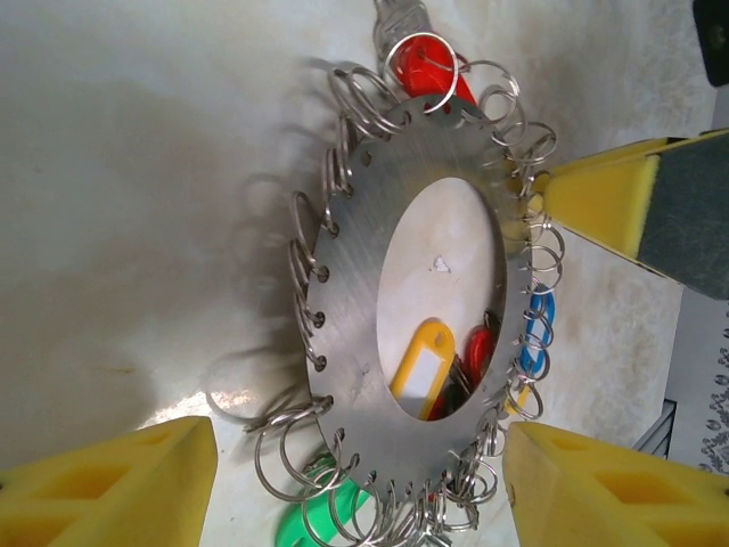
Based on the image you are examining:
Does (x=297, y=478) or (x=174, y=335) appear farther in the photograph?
(x=297, y=478)

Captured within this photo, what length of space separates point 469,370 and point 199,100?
0.480 ft

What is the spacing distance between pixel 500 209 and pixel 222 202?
123mm

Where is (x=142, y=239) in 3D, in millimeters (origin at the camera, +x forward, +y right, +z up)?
(94, -45, 8)

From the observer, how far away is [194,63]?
96 millimetres

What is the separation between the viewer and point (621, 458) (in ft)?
0.241

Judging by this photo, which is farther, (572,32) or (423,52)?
(572,32)

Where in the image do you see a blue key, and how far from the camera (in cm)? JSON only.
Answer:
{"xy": [538, 331], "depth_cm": 23.5}

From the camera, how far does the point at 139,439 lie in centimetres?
8.0

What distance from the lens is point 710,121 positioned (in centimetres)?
48.0

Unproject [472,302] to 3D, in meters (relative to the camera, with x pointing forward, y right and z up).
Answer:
(0.190, 0.049, -0.011)

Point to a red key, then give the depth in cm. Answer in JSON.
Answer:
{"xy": [427, 63], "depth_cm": 14.1}

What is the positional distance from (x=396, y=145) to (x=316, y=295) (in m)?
0.053

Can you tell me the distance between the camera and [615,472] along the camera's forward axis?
0.072 meters

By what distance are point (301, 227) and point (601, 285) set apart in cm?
26.4

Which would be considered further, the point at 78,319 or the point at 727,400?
the point at 727,400

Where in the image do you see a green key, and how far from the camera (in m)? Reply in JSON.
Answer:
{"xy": [313, 525], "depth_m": 0.139}

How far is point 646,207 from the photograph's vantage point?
0.495 ft

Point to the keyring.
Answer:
(354,286)

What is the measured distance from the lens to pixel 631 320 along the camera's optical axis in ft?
1.229

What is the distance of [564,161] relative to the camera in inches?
9.23

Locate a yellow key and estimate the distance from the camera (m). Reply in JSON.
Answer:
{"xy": [422, 359], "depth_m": 0.165}
